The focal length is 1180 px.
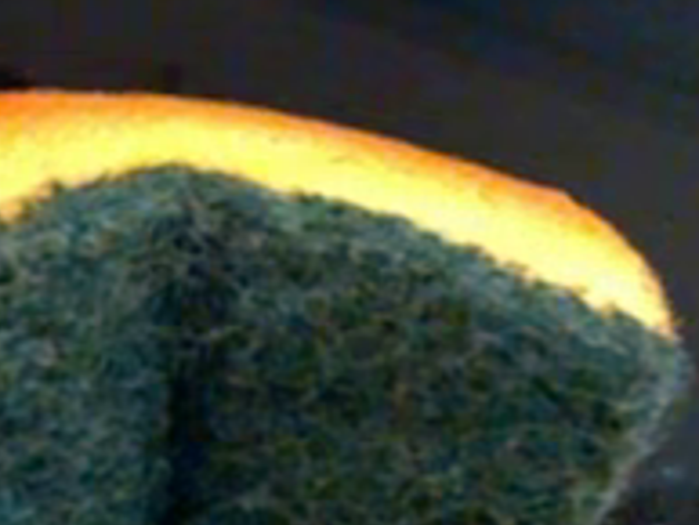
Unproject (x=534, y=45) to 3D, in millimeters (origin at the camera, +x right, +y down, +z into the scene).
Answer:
(18, -22, 131)

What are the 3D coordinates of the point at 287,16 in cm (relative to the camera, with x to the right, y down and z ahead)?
(-0.7, -2.4, 12.0)

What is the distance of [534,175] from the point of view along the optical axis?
132mm

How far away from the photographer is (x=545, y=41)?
0.131m

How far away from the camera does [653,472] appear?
140mm

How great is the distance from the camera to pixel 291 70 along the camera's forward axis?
121 mm

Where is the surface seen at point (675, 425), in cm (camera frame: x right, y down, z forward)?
(3.6, 1.9, 14.1)

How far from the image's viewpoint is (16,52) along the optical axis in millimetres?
110

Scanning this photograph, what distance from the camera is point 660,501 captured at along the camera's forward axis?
0.461ft

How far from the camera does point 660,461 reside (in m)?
0.140

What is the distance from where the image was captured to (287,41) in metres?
0.120

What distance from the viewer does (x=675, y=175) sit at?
13.9cm
